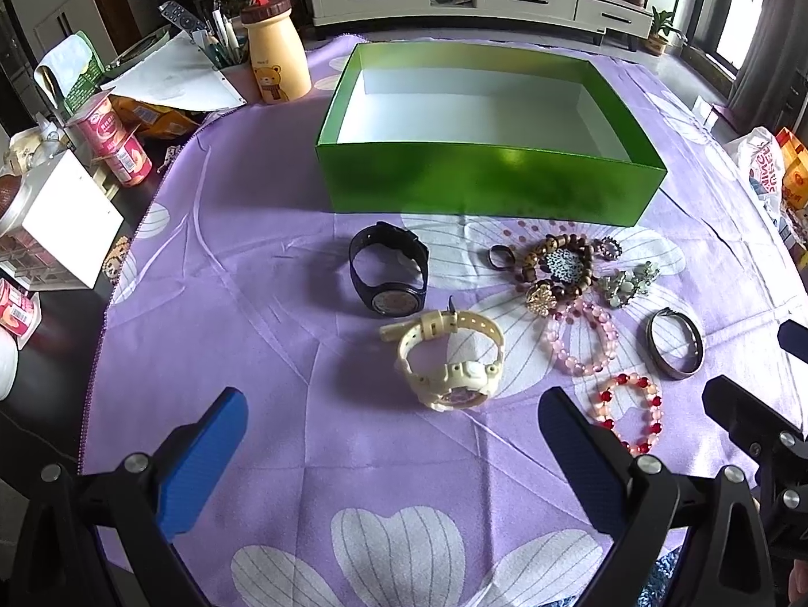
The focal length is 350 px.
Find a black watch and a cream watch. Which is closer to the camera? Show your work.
Black watch: pixel (392, 298), depth ~ 22.5 cm
Cream watch: pixel (466, 384), depth ~ 17.7 cm
Comparison: 17.7 < 22.5
Answer: cream watch
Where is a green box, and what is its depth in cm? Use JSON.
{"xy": [434, 127], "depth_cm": 34.4}
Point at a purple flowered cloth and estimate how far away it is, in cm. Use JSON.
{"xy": [357, 506], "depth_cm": 18.0}
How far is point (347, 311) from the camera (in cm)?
24.5
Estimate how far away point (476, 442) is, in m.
0.196
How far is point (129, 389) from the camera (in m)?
0.220
